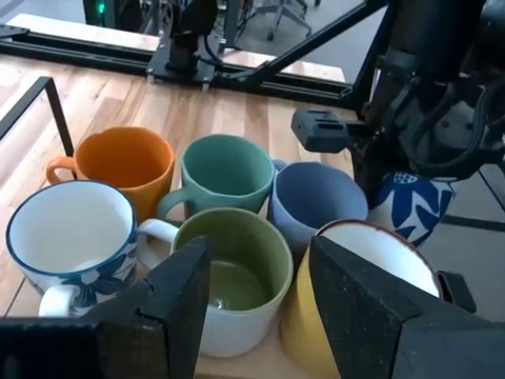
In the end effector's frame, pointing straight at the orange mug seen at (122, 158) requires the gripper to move down.
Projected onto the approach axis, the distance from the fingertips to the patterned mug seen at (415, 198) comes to 19.7cm.
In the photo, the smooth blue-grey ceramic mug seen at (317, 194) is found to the right of the gripper.
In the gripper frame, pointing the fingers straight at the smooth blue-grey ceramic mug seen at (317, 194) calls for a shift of 7.6cm to the right and 6.8cm down.
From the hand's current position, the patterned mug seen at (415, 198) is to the right.
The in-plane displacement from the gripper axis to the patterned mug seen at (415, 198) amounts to 15.7cm to the right and 5.7cm down.
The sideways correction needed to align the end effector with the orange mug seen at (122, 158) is 12.5cm to the left.
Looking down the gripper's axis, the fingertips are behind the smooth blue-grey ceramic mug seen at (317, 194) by 24.0cm.
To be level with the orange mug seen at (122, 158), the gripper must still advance 24.2cm.
